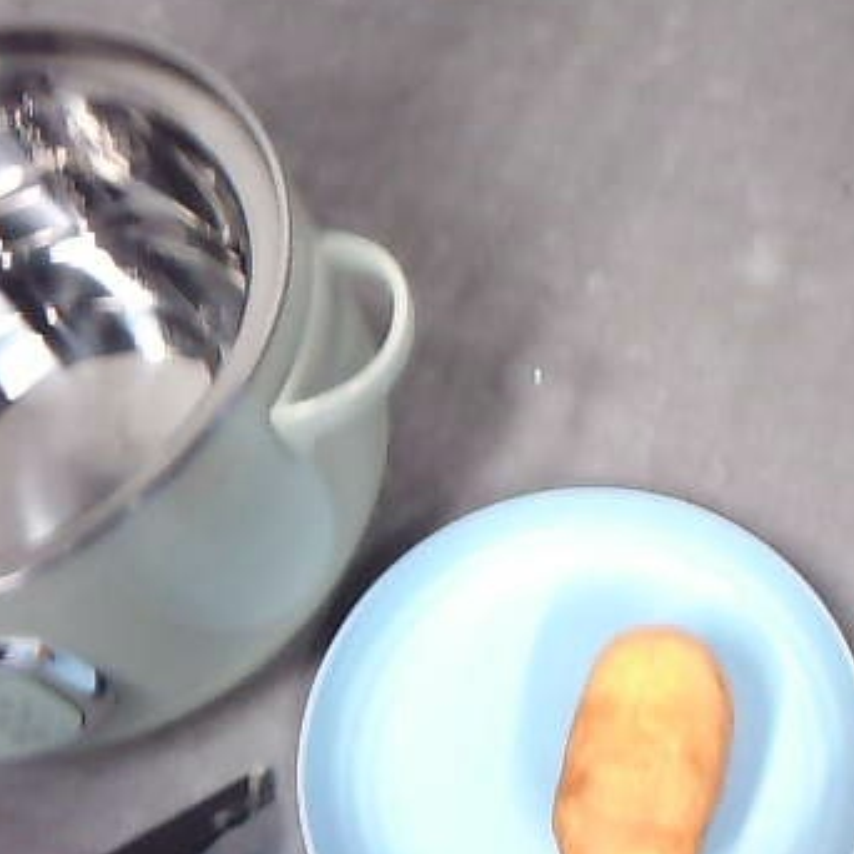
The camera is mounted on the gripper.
To grab the light-blue plate @ (428, 785), do I steer left or right? left
To grab the steamer @ (53, 388), do I steer left or right? left
To grab the orange-brown potato @ (642, 762), do I steer left or right? right
I need the approach-axis distance from the fingertips to the steamer @ (53, 388). Measure in centimeters. Number only. 35.2
Forward gap along the approach axis between gripper tips and the orange-brown potato @ (642, 762)? Measure in centimeters. Number only. 19.1
